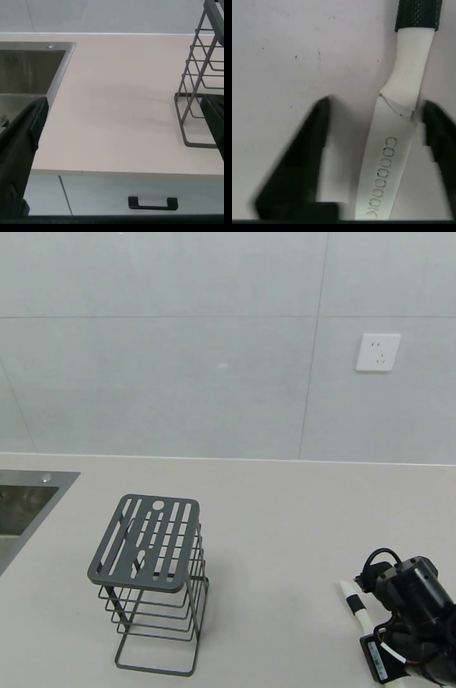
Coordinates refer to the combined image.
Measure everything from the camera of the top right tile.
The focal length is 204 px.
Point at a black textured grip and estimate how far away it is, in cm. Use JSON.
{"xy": [420, 14], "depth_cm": 10.2}
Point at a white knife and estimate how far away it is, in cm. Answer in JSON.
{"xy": [397, 150], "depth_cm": 12.5}
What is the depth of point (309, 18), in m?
0.116
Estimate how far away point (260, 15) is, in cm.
11.6
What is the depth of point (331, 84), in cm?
12.4
